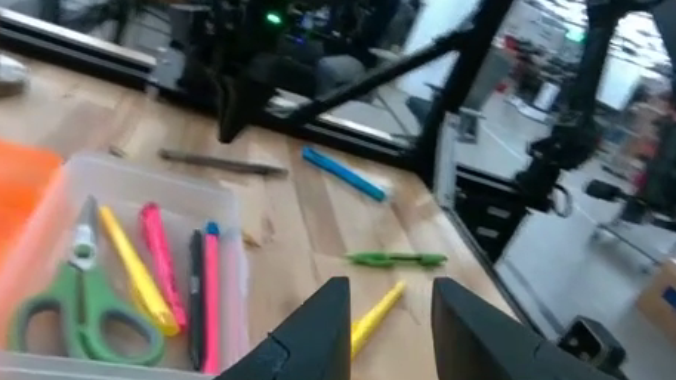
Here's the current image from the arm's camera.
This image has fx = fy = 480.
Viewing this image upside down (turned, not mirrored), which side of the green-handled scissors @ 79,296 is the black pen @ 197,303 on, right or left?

left

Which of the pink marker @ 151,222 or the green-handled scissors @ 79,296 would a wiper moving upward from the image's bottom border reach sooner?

the green-handled scissors

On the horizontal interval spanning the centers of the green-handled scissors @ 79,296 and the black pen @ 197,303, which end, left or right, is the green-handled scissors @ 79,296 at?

left

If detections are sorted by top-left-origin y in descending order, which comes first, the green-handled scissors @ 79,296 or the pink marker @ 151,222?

the green-handled scissors

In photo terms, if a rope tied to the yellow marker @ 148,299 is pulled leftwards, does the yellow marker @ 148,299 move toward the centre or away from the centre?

away from the centre

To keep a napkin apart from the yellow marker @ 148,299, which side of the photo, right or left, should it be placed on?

right

